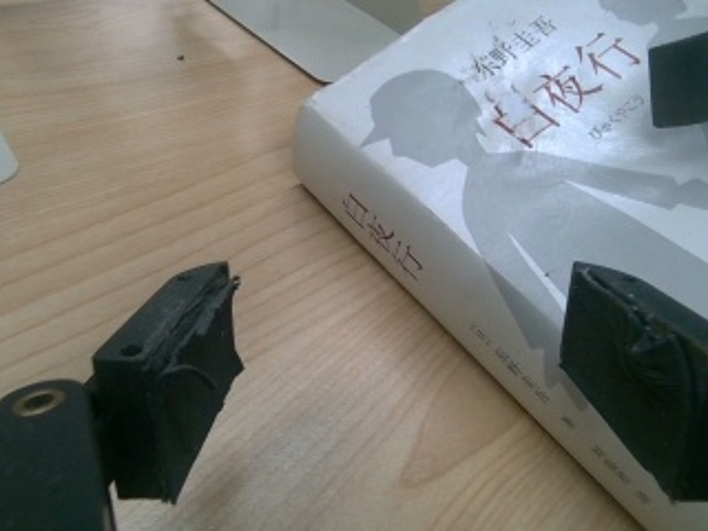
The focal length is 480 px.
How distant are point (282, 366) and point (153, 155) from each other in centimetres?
10.9

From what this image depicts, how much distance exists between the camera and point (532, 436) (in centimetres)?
14.9

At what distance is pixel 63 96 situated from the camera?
0.211 meters

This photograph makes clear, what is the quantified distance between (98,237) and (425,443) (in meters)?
0.129

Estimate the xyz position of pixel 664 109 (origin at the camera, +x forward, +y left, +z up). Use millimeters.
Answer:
(145, -94, 47)

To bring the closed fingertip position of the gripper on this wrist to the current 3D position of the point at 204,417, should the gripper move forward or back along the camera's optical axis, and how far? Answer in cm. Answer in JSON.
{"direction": "back", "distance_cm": 3.5}

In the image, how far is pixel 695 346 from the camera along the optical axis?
66mm

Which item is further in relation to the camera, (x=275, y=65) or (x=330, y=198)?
(x=275, y=65)

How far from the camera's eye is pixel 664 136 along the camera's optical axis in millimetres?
158

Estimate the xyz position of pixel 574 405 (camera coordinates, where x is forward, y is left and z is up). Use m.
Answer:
(0.132, -0.060, -0.039)

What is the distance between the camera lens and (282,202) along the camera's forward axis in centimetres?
19.4

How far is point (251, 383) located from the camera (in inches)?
5.64

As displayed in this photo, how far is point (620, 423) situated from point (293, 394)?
0.295 feet

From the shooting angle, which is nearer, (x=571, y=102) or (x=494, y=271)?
(x=494, y=271)

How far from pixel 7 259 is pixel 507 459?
0.558ft

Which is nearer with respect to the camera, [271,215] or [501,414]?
[501,414]

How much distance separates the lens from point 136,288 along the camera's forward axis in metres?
0.156

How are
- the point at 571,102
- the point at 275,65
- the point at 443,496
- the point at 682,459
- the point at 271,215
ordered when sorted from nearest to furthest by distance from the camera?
the point at 682,459 → the point at 443,496 → the point at 571,102 → the point at 271,215 → the point at 275,65

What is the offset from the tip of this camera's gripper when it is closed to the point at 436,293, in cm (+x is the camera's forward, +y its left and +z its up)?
(4.2, -1.9, -0.1)

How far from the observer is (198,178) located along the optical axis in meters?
0.194

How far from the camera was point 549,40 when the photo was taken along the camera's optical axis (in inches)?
6.90

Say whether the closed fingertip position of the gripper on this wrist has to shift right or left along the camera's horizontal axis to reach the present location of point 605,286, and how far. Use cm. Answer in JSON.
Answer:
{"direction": "right", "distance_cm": 3.4}

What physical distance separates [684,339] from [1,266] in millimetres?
181

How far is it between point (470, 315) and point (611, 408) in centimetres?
6.6

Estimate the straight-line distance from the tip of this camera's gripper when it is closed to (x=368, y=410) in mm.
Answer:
48

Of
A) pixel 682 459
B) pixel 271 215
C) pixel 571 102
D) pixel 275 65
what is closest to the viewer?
pixel 682 459

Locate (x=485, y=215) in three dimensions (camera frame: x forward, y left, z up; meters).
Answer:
(0.147, -0.040, 0.015)
